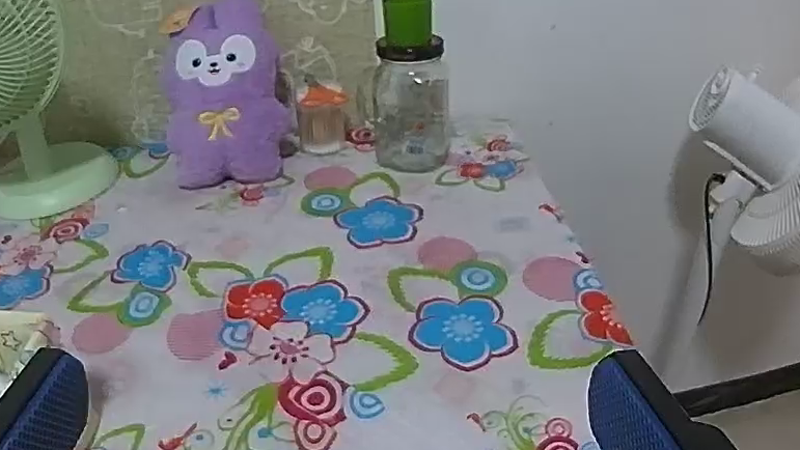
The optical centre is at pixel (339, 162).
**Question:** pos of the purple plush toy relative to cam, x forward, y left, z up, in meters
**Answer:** (0.686, 0.116, 0.062)

